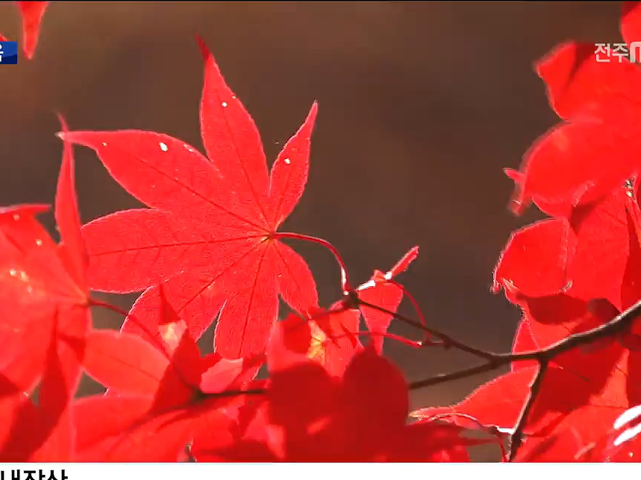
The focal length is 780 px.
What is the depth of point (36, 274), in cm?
12.1
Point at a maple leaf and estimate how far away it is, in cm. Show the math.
Position in the image: (203, 223)
Edge pixels: (203, 45), (226, 357)
Size in pixels = sqrt((226 - 203)**2 + (357 - 45)**2) = 313 px
True size ~ 6.0 cm
Depth = focal length * true size / size in pixels = 780 * 6.0 / 313 = 15.0 cm
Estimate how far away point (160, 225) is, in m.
0.147
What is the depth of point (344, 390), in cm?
12.2
